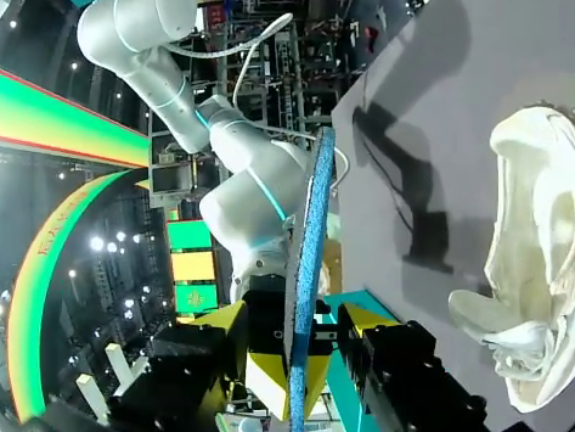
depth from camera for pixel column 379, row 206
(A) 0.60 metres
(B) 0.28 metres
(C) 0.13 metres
A
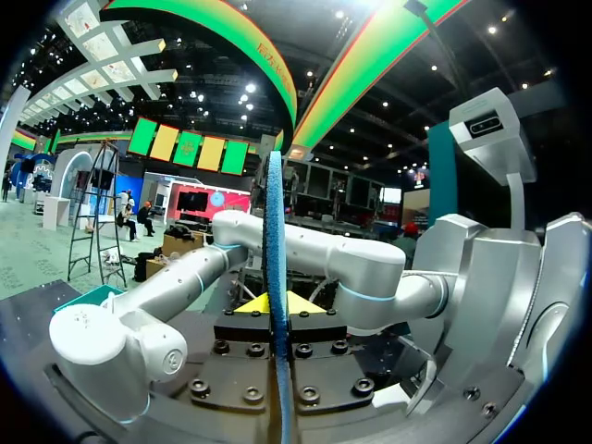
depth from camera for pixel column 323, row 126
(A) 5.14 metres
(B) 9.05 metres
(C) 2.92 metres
A
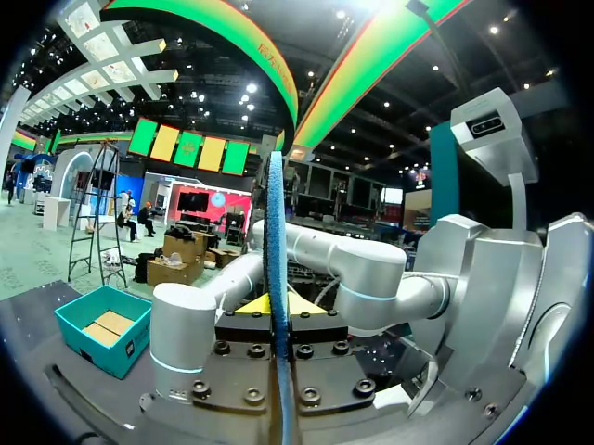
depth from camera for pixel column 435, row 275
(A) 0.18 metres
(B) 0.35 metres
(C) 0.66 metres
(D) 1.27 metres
B
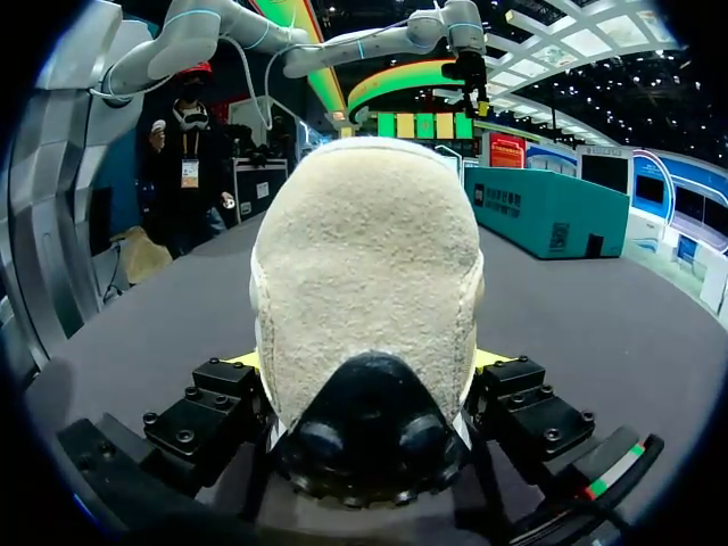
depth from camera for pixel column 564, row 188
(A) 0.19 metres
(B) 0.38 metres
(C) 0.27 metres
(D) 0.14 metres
C
